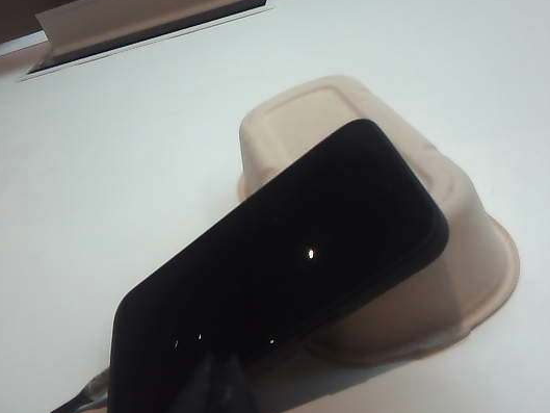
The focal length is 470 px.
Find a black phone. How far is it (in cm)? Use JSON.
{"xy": [345, 224], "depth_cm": 18.1}
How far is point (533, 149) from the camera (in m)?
0.271
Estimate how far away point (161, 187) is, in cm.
36.4
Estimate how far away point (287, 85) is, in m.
0.424
